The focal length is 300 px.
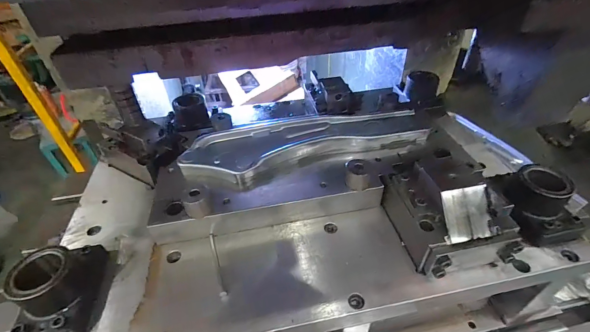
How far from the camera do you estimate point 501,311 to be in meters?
0.553

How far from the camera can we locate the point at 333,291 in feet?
1.506

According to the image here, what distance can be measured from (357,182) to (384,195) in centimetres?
5.2

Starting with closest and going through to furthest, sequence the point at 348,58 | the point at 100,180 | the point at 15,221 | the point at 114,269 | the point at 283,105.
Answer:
the point at 114,269, the point at 100,180, the point at 283,105, the point at 348,58, the point at 15,221

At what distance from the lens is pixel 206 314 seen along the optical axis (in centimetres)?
43.1

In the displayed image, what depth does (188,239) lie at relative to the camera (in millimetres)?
472

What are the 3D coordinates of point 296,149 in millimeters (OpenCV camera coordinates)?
(4, -30, 540)

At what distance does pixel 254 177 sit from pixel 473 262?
13.77 inches

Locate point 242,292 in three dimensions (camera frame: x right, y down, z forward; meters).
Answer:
(-0.079, 0.189, 0.457)

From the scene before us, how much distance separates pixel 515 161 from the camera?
0.802m

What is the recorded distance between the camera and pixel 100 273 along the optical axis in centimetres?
43.0

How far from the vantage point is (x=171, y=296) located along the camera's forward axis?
42.3 cm

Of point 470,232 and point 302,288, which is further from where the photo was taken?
point 302,288

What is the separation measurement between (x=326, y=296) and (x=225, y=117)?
1.223ft

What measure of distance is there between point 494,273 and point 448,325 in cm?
20.3

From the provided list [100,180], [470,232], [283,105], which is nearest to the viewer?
[470,232]

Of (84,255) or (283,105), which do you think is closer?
(84,255)

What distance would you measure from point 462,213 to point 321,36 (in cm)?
29.0

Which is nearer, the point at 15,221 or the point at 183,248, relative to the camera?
the point at 183,248

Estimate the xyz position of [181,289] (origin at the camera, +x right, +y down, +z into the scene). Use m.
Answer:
(-0.161, 0.176, 0.432)

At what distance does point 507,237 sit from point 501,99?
22.2cm

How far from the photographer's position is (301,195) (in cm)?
49.6

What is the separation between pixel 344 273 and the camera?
18.28 inches
